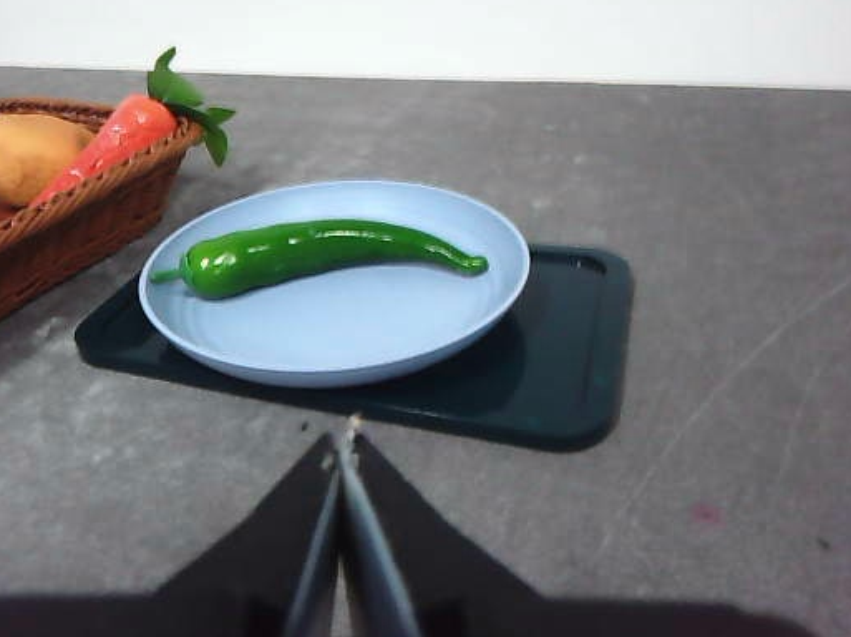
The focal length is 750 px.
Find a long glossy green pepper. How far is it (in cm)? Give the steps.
Location: (231, 264)
Opposite edges: (178, 267), (448, 242)
Span in pixels = sqrt((448 - 178)^2 + (267 - 242)^2) = 271 px
True span ≈ 14.5 cm
Distance from the camera = focal length * true span / span in pixels = 750 * 14.5 / 271 = 40.1 cm
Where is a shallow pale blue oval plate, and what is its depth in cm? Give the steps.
Location: (359, 325)
Opposite edges: (141, 305), (527, 262)
Span in pixels = sqrt((527 - 141)^2 + (305 - 262)^2) = 388 px
True span ≈ 18.9 cm
Distance from the camera = focal length * true span / span in pixels = 750 * 18.9 / 388 = 36.5 cm
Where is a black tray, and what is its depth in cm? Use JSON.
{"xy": [539, 384], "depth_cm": 33.2}
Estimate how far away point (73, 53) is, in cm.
86.7
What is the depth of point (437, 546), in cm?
8.9
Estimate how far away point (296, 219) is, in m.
0.452
